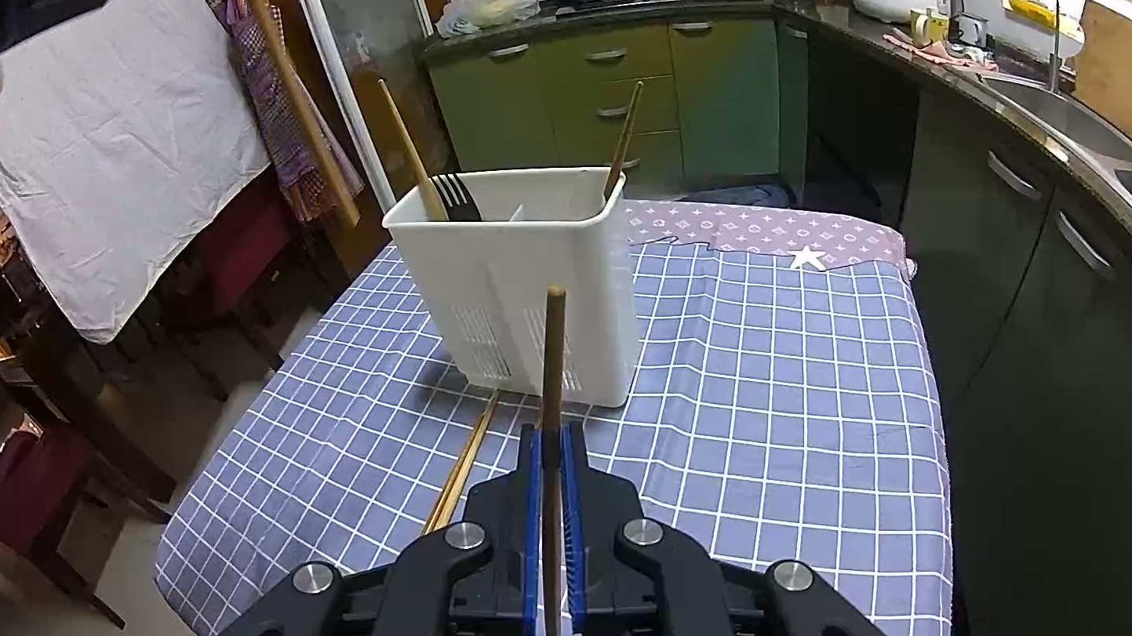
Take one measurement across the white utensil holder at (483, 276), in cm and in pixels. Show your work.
Physical size ≈ 16.2 cm
Edge pixels: (500, 171), (522, 392)
Size in pixels = √((522 - 500)² + (392 - 171)²) = 222 px
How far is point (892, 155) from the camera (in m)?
0.832
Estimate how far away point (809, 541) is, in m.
0.235
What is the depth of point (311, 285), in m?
2.019
